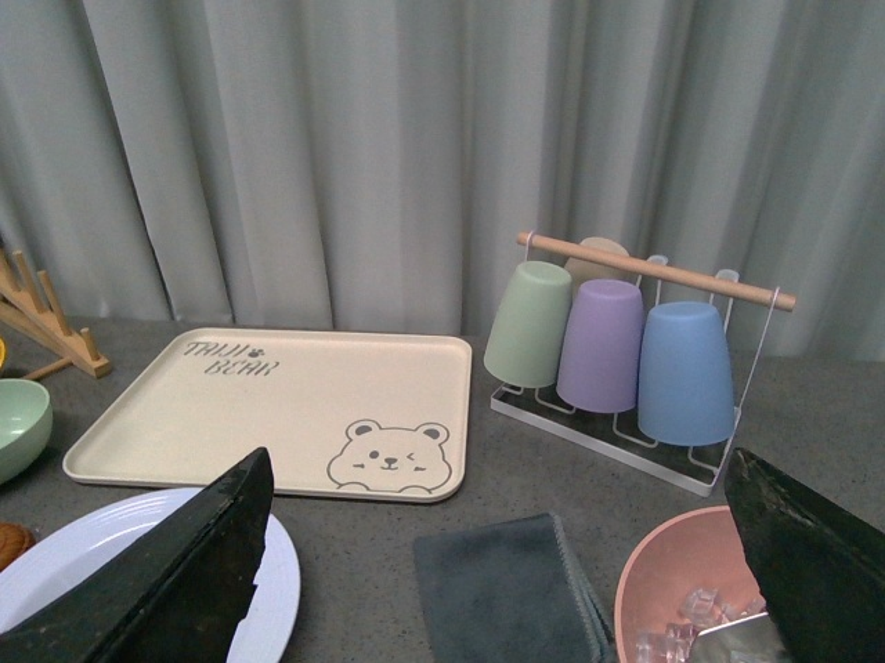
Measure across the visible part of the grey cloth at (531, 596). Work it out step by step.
Real span ≈ 12.2 cm
Endpoints: (424, 617), (591, 585)
Span in the image = √((591 − 424)² + (617 − 585)²) = 170 px
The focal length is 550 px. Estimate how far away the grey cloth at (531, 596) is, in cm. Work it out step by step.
Depth = focal length × real span ÷ span in the image = 550 × 12.2 ÷ 170 = 39.5 cm
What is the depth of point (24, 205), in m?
0.707
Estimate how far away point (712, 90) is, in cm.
59.8
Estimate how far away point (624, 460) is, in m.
0.530
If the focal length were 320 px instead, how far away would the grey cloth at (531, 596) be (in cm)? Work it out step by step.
Depth = focal length × real span ÷ span in the image = 320 × 12.2 ÷ 170 = 23.0 cm
